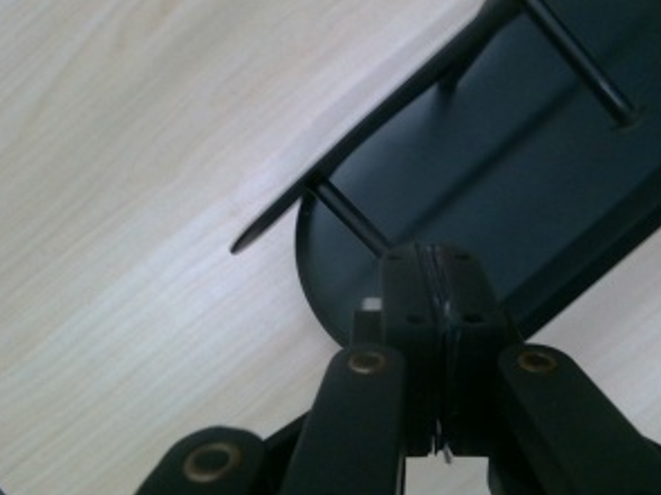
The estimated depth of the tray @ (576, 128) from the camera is 28 cm.
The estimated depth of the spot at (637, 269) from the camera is 28 cm.
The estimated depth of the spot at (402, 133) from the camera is 29 cm.
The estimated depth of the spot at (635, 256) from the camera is 28 cm.
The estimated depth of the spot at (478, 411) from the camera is 8 cm.
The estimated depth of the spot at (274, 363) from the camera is 30 cm.
